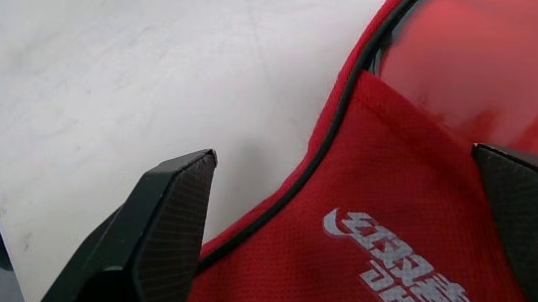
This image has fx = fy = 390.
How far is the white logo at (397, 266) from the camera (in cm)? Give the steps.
True size ≈ 1.4 cm
Edge pixels: (372, 291), (413, 251)
Apparent size = √((413 − 372)² + (291 − 251)²) = 57 px
Depth = focal length × true size ÷ apparent size = 390 × 1.4 ÷ 57 = 9.6 cm
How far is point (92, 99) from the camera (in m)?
0.149
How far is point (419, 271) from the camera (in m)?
0.091
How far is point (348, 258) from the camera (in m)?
0.095
